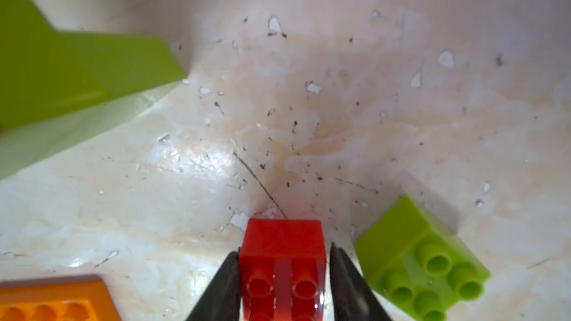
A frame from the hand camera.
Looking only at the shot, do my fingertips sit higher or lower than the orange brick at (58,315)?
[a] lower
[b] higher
b
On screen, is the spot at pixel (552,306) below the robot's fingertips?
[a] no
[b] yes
b
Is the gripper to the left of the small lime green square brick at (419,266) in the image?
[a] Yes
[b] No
a
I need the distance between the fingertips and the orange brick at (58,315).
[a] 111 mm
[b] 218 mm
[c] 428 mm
a
